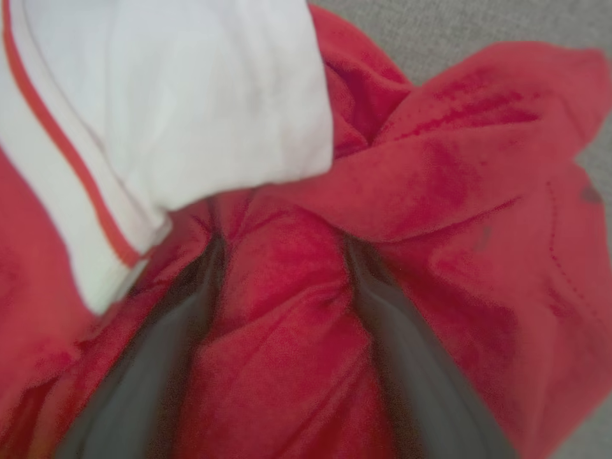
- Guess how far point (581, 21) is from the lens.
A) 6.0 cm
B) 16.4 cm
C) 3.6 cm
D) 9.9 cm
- D
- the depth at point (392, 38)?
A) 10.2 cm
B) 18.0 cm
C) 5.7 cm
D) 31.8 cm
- A
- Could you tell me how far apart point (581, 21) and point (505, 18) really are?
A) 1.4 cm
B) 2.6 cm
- B
